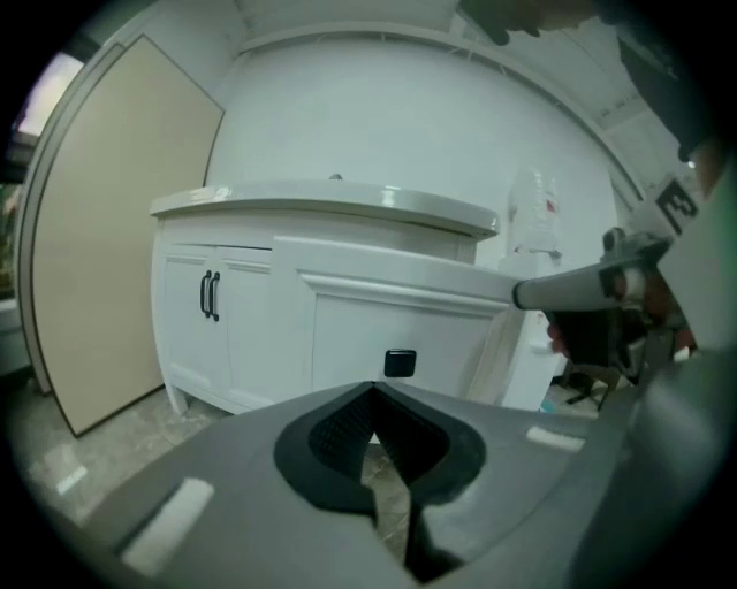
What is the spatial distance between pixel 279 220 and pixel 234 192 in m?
0.127

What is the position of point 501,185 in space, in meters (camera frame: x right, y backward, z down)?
(0.742, -0.750, -0.619)

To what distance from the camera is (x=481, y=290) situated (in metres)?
0.136

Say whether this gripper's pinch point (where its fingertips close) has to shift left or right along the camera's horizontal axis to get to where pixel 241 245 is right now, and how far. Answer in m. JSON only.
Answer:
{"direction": "left", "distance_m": 0.314}

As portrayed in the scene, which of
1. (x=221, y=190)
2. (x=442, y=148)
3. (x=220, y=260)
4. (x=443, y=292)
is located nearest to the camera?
(x=443, y=292)

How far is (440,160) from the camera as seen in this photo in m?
0.743

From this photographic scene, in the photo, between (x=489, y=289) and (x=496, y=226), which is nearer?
(x=489, y=289)

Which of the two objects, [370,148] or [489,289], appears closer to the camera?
[489,289]

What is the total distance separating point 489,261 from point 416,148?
714 millimetres

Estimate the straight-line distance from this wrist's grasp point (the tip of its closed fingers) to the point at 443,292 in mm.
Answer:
79

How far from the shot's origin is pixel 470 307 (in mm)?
137

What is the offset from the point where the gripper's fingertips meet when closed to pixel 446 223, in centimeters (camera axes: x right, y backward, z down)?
(14.6, -21.2, -19.7)

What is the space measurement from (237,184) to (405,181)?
0.738 meters

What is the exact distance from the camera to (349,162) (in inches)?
29.72

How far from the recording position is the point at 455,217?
30.2 centimetres

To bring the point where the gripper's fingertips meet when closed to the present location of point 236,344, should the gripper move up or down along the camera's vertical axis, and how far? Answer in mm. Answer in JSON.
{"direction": "down", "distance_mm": 73}

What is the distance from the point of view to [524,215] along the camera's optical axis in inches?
25.65

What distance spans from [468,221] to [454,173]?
2.335 ft

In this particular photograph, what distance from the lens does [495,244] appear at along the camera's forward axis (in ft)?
2.612

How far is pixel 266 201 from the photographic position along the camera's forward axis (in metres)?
0.311

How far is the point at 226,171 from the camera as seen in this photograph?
0.749m

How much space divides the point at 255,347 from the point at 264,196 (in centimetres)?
34.5

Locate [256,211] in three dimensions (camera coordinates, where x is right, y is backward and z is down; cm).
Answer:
(-26.4, -33.7, -19.4)

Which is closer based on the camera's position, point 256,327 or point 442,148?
point 256,327

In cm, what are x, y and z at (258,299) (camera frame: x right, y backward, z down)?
(-25.7, -35.9, 1.2)

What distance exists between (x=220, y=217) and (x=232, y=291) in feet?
0.628

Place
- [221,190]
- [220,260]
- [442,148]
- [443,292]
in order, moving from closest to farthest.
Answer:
[443,292] < [221,190] < [220,260] < [442,148]
